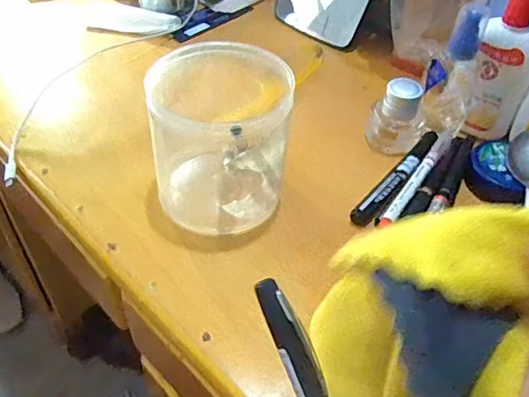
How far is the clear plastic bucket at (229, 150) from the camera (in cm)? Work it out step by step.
Endpoints: (217, 41), (217, 236)
True size ≈ 16.5 cm
Apparent size = 236 - 41 = 195 px
Focal length ≈ 480 px
Depth = focal length · true size / apparent size = 480 · 16.5 / 195 = 40.6 cm
